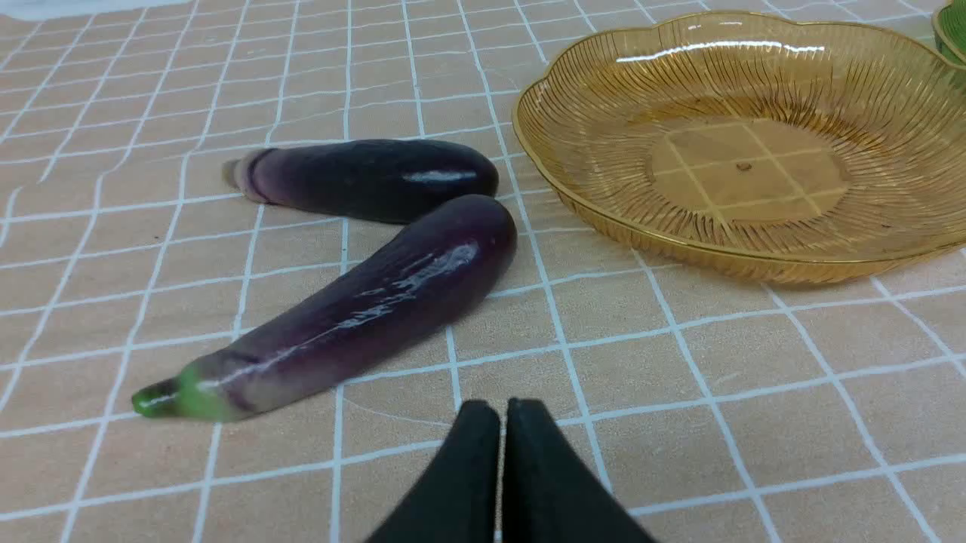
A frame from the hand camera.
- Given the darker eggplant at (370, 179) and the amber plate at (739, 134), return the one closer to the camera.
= darker eggplant
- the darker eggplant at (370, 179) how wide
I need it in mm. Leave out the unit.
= 41
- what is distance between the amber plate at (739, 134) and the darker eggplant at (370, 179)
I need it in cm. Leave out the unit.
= 22
